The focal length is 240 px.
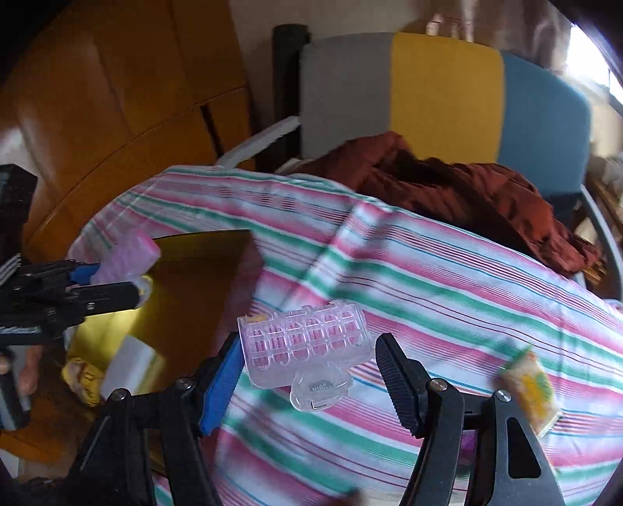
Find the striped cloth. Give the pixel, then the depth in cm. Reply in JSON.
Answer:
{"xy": [428, 291], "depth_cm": 24.9}

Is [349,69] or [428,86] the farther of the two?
[349,69]

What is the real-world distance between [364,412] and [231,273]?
0.233 metres

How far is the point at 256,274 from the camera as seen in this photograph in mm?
281

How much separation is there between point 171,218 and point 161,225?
0.028 metres

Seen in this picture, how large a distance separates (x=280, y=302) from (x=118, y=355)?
0.748ft

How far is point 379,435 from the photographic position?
166 mm

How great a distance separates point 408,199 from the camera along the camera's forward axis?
1.259 ft

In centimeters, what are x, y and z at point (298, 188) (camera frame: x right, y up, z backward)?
(-2.1, 15.2, -41.6)

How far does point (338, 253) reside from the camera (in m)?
0.305

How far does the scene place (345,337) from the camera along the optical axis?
0.116 meters

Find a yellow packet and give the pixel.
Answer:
[534,385]

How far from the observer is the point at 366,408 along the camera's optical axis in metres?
0.184

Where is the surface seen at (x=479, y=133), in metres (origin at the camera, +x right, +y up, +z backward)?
(0.532, 0.435, -0.515)

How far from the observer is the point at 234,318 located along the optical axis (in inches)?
9.10

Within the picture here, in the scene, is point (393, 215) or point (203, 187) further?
point (203, 187)

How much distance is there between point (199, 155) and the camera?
1.017m

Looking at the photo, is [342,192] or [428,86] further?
[428,86]

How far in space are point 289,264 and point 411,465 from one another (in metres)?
0.263
